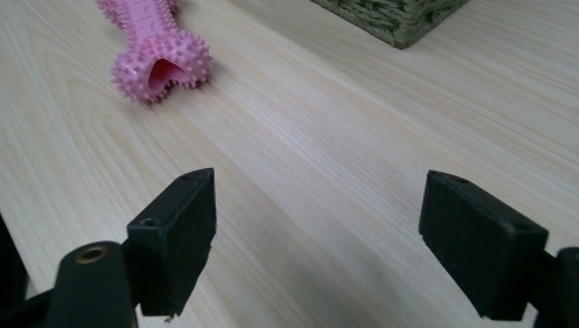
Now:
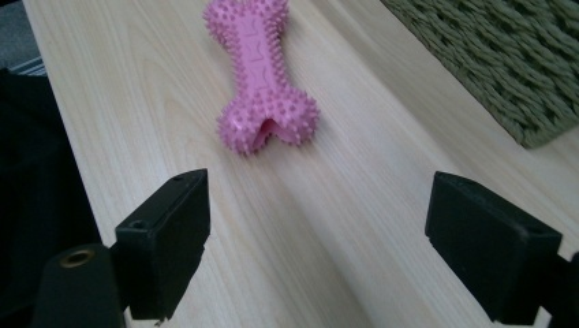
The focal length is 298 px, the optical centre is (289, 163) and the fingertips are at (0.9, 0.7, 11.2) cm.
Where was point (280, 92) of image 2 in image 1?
[167, 35]
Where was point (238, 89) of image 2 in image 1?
[129, 43]
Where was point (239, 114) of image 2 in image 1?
[129, 57]
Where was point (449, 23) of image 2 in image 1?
out of view
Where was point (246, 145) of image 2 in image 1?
[142, 87]
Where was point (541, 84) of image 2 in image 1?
out of view
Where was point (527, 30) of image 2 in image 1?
out of view
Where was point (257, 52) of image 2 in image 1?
[145, 12]
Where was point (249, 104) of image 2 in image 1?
[139, 50]
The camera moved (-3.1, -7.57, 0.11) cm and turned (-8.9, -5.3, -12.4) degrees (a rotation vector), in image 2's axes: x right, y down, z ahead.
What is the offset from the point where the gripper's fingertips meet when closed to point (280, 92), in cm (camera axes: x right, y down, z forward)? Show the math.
In image 1: (167, 35)
Lens distortion: small
Without the rotation = (167, 35) rotated by (8.9, 5.3, 12.4) degrees = (225, -42)
Shift in y = -42 − 92 = -134 px
Pixels from centre = -42 − 163 = -205 px
Depth = (focal length × move down − pixels from centre × move ahead) ÷ shift = (298 × (-7.57) − (-205) × 0.11) ÷ (-134) = (-2255.86 − (-22.55)) ÷ (-134) = -2233.31 ÷ (-134) = 16.7 cm
Right of the camera = (x − centre x) × depth ÷ focal length = (280 − 289) × 16.7 ÷ 298 = -0.5 cm
Down from the camera = (y − centre y) × depth ÷ focal length = (92 − 163) × 16.7 ÷ 298 = -4.0 cm
Offset = (right, down, depth) − fingertips = (-0.5, -4.0, 16.7) − (0.9, 0.7, 11.2) = (-1.4, -4.7, 5.5) cm
Between the fingers? no
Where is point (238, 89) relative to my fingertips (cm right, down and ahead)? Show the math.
In image 1: (129, 43)
Lens distortion: small
Without the rotation = (129, 43) rotated by (8.9, 5.3, 12.4) degrees = (186, -39)
Shift in y = -39 − 89 = -128 px
Pixels from centre = -39 − 163 = -202 px
Depth = (focal length × move down − pixels from centre × move ahead) ÷ shift = (298 × (-7.57) − (-202) × 0.11) ÷ (-128) = (-2255.86 − (-22.22)) ÷ (-128) = -2233.64 ÷ (-128) = 17.5 cm
Right of the camera = (x − centre x) × depth ÷ focal length = (238 − 289) × 17.5 ÷ 298 = -3.0 cm
Down from the camera = (y − centre y) × depth ÷ focal length = (89 − 163) × 17.5 ÷ 298 = -4.3 cm
Offset = (right, down, depth) − fingertips = (-3.0, -4.3, 17.5) − (0.9, 0.7, 11.2) = (-3.9, -5.0, 6.3) cm
Between the fingers? no
